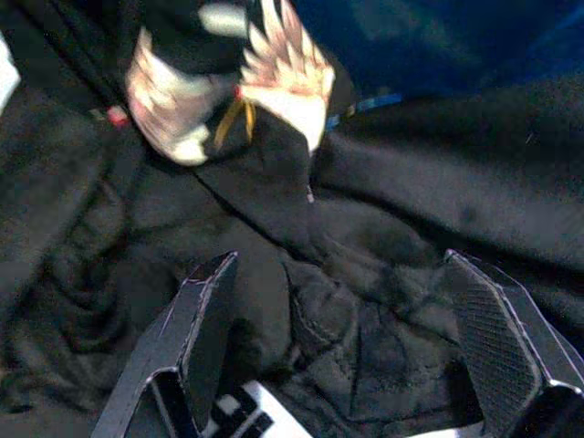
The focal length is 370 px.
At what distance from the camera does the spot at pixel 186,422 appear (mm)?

Approximately 69 millimetres

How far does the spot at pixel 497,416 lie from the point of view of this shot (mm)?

Approximately 80 millimetres

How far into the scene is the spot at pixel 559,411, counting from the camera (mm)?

Approximately 70 millimetres

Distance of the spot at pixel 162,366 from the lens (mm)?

Approximately 68 millimetres

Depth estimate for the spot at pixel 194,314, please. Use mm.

Approximately 78 millimetres

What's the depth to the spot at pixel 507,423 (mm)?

Approximately 72 millimetres

